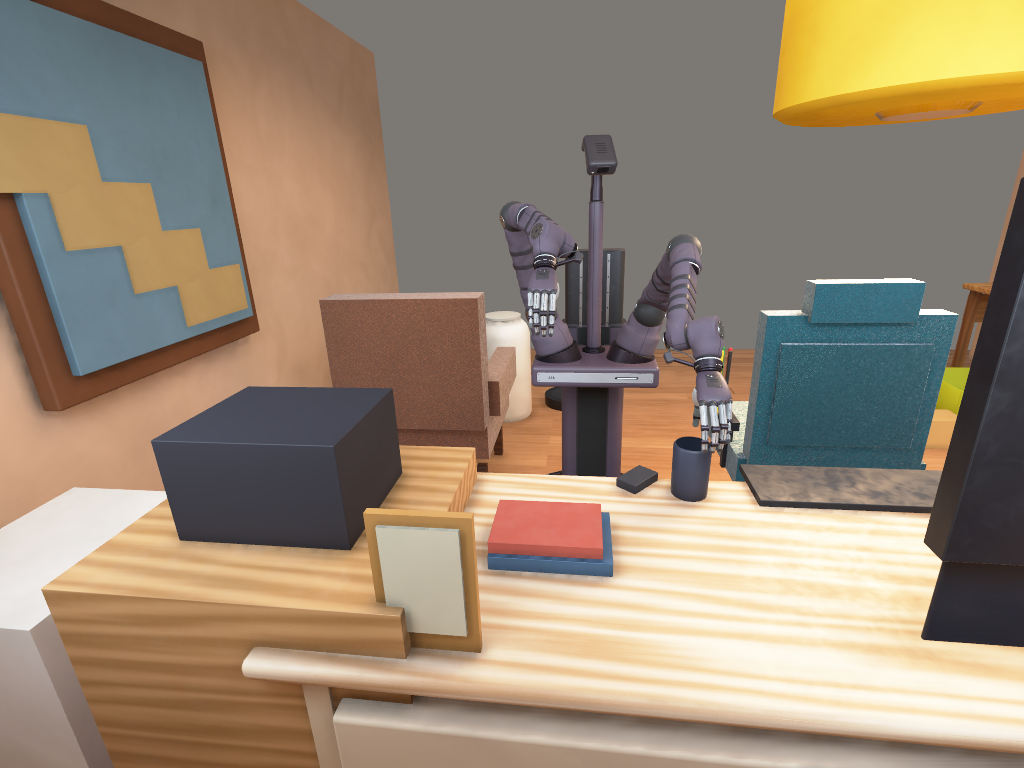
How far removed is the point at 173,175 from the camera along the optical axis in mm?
2168

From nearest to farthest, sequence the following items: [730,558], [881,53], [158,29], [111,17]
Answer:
[730,558] < [881,53] < [111,17] < [158,29]

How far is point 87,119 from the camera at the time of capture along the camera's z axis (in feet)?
5.88

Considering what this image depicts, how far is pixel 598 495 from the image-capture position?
1.31 m

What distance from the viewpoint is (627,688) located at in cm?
79.2

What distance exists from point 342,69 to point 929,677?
4.59 metres

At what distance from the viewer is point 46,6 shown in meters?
1.65

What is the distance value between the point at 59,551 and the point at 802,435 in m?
2.17

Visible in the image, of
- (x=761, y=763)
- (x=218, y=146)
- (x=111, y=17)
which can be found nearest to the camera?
(x=761, y=763)

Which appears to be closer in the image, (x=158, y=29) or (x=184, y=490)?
(x=184, y=490)

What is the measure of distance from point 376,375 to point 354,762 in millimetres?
1696

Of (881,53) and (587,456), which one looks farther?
(587,456)

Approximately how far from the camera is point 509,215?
1.66 m

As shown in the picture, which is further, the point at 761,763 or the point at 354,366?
the point at 354,366

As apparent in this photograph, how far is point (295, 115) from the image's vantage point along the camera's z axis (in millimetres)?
3272

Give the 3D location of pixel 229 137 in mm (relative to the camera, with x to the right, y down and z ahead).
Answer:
(-1448, -1263, 2670)

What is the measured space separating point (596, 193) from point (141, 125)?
176.6 cm

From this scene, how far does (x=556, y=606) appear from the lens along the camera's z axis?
95.6 centimetres

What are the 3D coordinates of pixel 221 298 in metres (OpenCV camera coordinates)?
(-1.369, -0.403, 2.456)

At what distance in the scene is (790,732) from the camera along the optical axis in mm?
821

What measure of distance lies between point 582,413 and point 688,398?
2.06m

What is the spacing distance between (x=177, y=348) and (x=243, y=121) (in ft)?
4.45

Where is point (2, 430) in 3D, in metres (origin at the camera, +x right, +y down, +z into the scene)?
(-1.606, 0.147, 1.642)
